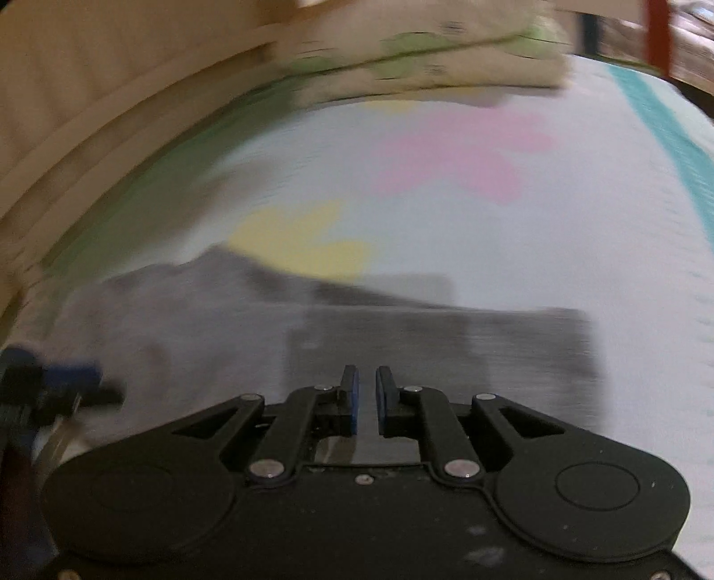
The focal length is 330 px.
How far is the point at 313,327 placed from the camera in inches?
8.19

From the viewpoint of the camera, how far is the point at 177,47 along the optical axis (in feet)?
2.140

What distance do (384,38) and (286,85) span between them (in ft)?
1.741

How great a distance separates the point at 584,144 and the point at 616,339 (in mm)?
270

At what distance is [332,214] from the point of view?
1.021 feet

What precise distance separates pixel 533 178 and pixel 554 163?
0.045m

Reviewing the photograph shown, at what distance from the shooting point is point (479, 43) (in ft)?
1.385

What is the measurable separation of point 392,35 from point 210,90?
59.9 centimetres

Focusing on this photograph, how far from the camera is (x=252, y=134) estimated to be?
60.7cm

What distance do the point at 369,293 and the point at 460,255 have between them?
72mm

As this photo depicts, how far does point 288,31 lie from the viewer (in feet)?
1.694

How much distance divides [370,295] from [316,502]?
0.596 feet

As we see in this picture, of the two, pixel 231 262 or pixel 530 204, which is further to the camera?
pixel 231 262

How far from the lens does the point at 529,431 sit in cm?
7.3

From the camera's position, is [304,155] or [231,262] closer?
[231,262]

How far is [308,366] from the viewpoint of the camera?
0.619ft

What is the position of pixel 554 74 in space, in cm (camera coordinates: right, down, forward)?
(33.0, -40.1, 41.6)

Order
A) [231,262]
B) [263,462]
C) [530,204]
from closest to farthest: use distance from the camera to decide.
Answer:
[263,462] < [530,204] < [231,262]

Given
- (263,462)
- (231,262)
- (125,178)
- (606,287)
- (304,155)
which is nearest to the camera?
(263,462)

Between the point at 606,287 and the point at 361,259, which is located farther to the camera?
the point at 361,259

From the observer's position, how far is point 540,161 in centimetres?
29.0

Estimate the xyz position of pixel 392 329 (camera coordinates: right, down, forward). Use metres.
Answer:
(0.015, 0.015, 0.192)

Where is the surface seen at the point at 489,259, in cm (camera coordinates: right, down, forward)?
(8.6, -3.0, 22.4)
